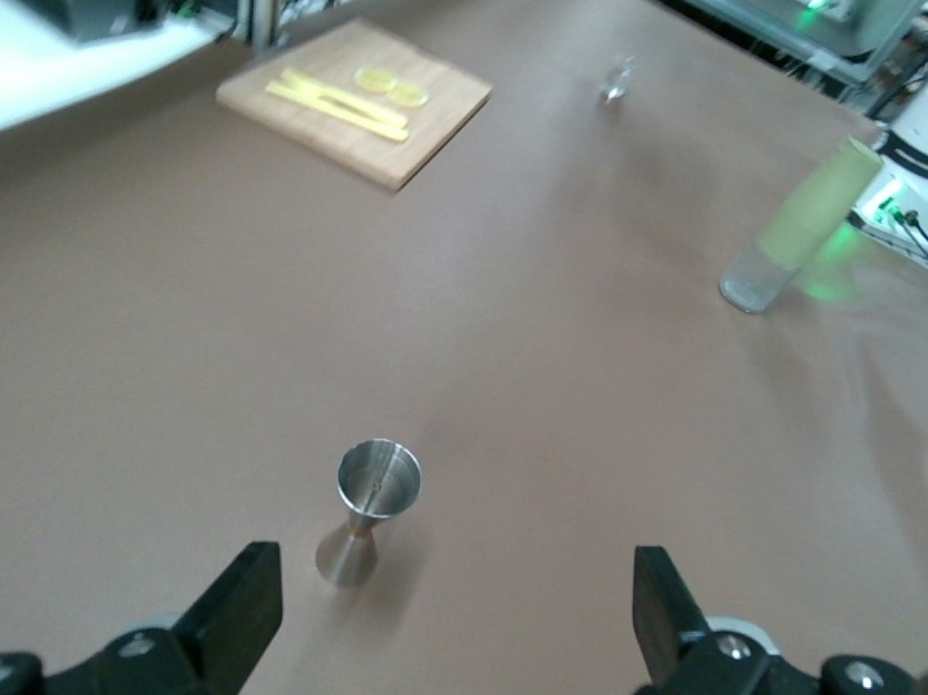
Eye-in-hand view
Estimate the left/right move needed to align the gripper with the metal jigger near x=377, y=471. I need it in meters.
Left: 0.060 m
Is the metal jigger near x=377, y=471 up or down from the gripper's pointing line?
Down
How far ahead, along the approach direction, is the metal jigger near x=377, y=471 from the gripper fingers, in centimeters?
Approx. 17.9 cm
